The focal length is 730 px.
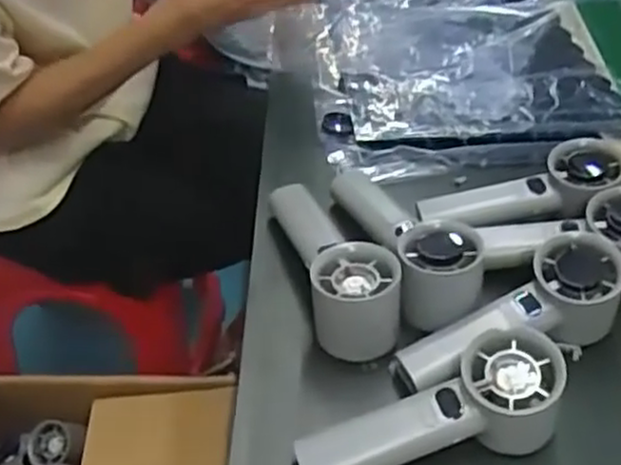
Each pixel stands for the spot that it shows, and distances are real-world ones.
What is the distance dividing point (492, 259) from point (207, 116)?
1.577 feet

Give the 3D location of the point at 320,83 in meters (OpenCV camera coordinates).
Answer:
(0.011, -0.149, 0.714)

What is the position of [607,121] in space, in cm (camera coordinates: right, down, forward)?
(27.1, -10.2, 64.4)

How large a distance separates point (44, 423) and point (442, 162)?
633 mm

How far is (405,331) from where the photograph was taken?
475 mm

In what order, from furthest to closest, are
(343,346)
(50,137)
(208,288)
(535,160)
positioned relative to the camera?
(208,288), (50,137), (535,160), (343,346)

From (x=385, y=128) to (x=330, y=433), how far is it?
0.986 feet

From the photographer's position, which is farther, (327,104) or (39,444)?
(39,444)

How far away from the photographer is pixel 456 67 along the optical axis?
26.88 inches

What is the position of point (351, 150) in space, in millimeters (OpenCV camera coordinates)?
(36, -70, 614)

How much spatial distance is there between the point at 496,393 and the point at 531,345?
3.7cm

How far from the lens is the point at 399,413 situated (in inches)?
16.36

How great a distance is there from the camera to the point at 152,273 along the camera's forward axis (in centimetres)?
95.7

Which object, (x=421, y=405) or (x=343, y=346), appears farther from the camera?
(x=343, y=346)

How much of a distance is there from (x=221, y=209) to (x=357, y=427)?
19.88 inches

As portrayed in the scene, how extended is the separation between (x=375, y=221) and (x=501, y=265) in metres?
0.11

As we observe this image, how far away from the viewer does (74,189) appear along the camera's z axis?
2.766ft

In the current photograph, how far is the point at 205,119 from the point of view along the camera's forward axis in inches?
35.01

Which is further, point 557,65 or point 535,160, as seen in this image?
point 557,65

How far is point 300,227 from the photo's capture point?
565 mm

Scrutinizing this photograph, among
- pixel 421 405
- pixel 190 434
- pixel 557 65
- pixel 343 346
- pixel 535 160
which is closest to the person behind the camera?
pixel 421 405

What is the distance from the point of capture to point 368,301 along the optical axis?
43.7 cm

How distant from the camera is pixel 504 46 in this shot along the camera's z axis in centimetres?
68.4
